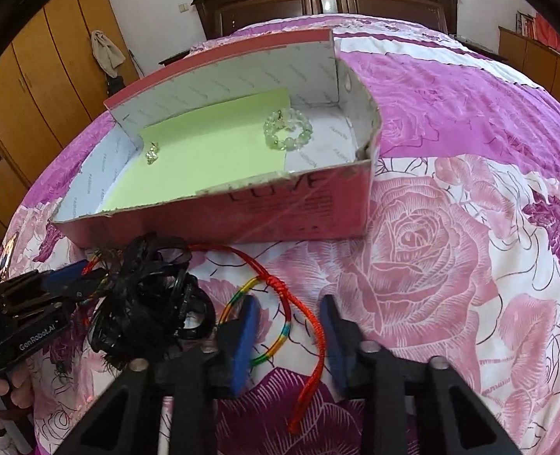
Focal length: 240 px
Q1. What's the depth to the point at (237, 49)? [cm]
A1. 17.1 cm

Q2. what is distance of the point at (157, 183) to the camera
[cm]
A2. 20.1 cm

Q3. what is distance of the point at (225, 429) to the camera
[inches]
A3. 2.9 in

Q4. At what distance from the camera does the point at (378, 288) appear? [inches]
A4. 4.1 in

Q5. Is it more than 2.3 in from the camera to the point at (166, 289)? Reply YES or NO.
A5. YES

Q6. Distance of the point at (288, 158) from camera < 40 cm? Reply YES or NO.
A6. YES

